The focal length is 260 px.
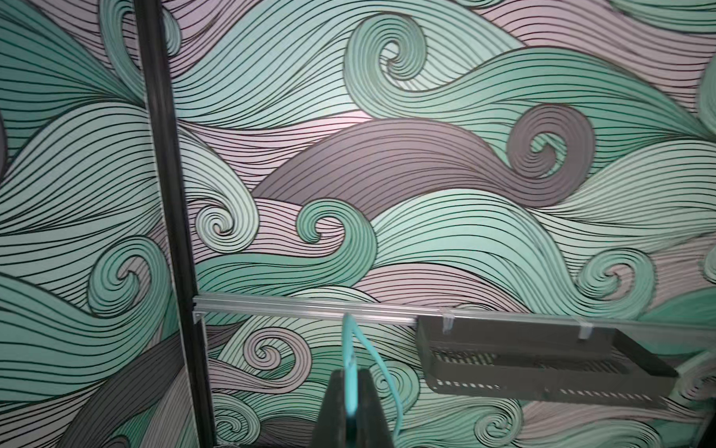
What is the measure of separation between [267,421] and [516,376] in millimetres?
584

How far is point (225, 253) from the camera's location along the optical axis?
545mm

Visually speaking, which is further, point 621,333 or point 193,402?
point 193,402

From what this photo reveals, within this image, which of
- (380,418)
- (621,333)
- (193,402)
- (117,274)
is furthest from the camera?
(193,402)

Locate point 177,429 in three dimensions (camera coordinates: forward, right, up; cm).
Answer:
(53.5, -38.0, -40.3)

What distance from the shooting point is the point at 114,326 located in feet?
1.225

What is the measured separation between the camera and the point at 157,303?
1.553 ft

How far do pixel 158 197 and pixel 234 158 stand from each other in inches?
5.99

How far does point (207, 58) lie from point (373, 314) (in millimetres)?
544

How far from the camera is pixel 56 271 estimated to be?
0.984 ft

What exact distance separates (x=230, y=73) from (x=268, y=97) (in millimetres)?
71

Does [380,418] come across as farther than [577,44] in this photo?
No

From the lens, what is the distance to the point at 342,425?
6.8 centimetres

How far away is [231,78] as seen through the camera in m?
0.462

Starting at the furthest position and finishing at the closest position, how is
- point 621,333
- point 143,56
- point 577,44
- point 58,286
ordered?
point 621,333, point 577,44, point 143,56, point 58,286

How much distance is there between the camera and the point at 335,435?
64mm

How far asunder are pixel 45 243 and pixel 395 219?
1.619 ft

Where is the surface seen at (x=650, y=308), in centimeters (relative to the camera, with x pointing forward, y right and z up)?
(56.9, 61.3, -16.6)

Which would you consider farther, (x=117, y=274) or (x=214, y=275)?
(x=214, y=275)

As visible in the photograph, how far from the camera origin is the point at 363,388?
8.2cm

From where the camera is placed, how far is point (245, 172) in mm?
504

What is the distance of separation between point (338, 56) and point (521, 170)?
0.384m

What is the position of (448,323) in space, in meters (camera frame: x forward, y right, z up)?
(0.546, 0.186, -0.191)
